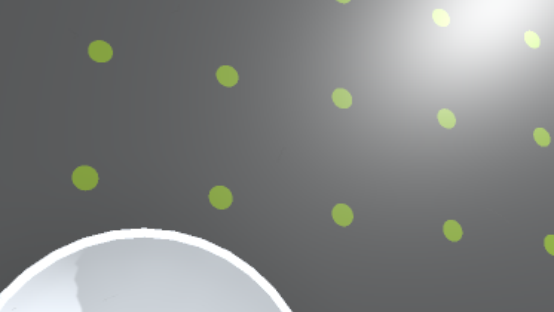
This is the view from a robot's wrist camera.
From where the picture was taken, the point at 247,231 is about 24.6 cm away.
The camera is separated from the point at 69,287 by 20.1 cm.
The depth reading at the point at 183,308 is 22.0 cm.
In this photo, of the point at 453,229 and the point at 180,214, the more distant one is the point at 453,229.
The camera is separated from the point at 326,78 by 28.2 cm.
